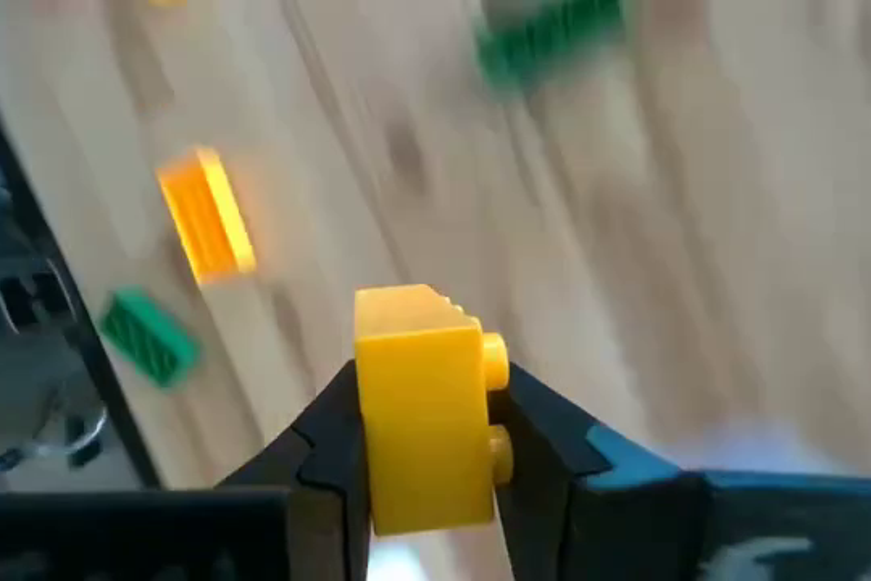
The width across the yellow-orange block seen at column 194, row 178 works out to 1.5 in.
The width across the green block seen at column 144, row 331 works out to 1.4 in.
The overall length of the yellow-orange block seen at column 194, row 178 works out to 2.8 in.
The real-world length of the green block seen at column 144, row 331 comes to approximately 2.5 in.
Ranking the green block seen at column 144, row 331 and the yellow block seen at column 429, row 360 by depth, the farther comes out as the green block.
